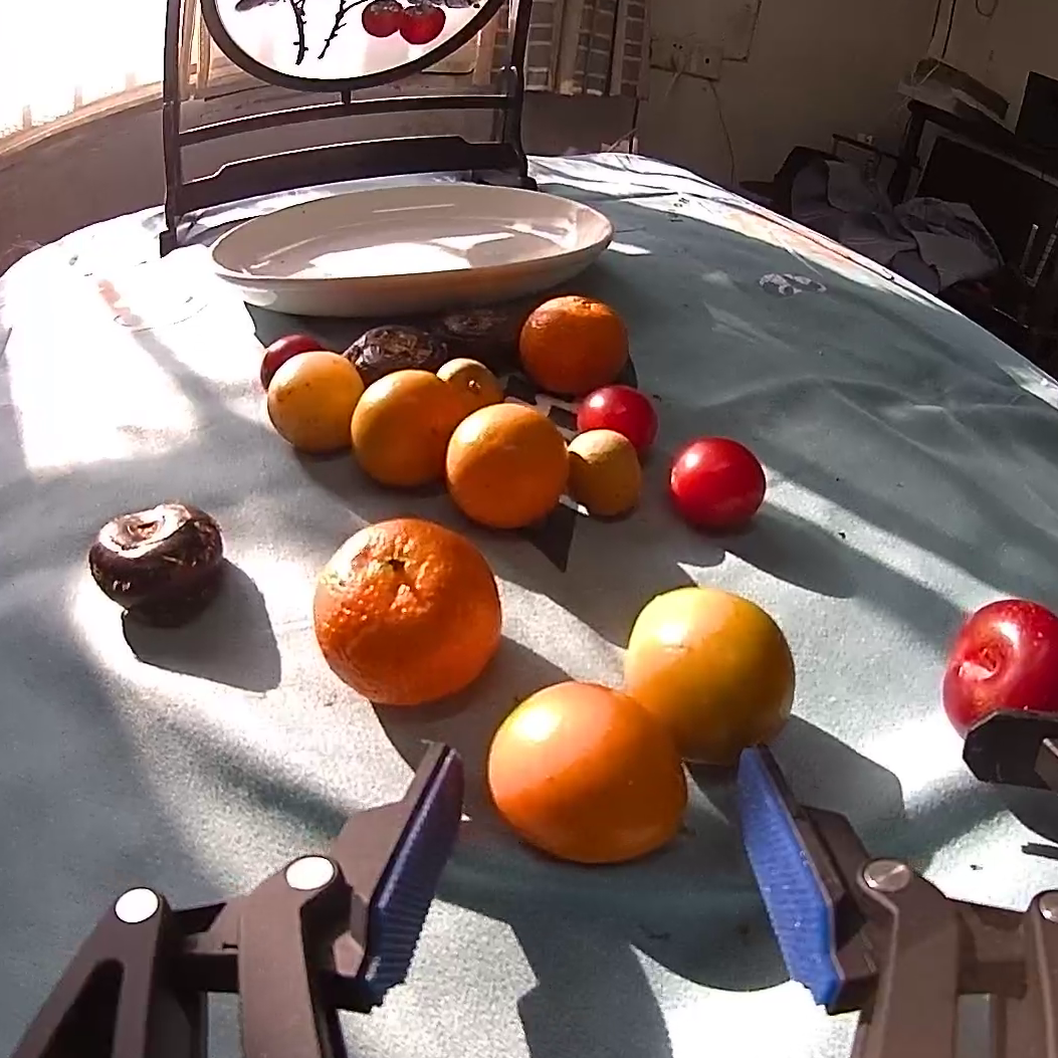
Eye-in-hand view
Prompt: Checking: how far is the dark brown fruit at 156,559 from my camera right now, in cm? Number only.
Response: 13.5

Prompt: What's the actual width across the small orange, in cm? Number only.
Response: 3.8

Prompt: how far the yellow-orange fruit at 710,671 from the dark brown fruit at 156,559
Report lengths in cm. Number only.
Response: 14.4

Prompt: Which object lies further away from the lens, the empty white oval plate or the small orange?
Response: empty white oval plate

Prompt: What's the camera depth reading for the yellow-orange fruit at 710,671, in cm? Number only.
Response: 12.3

